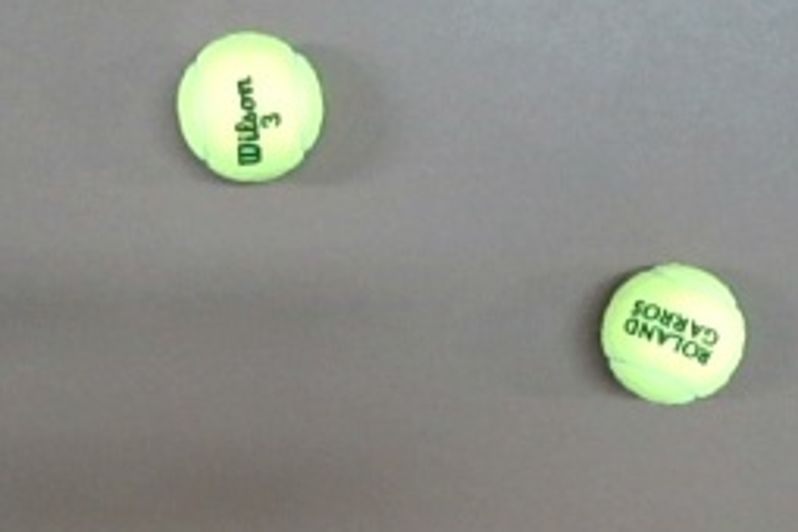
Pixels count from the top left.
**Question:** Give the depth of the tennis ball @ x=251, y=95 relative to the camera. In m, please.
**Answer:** In this image, the depth of the tennis ball @ x=251, y=95 is roughly 0.548 m.

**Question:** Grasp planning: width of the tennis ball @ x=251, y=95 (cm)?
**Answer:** From the image, the width of the tennis ball @ x=251, y=95 is estimated at 6.7 cm.

